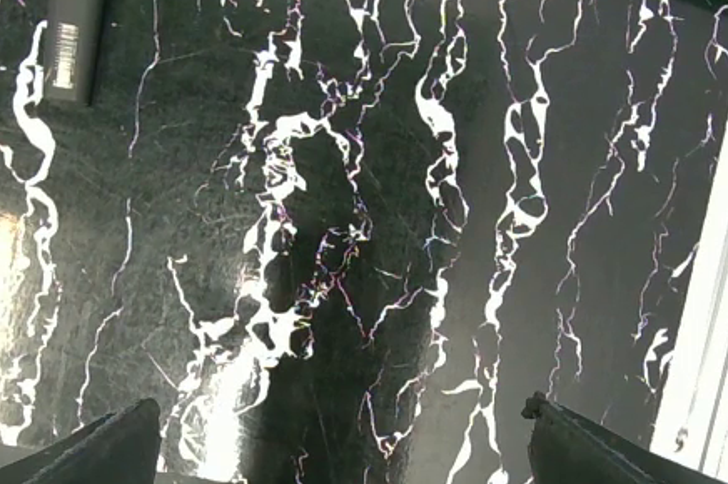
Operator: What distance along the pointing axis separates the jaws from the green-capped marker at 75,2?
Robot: 0.267 m
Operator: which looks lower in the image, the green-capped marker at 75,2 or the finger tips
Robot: the finger tips
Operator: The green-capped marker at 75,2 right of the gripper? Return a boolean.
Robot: false
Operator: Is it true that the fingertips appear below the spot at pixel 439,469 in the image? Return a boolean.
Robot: false
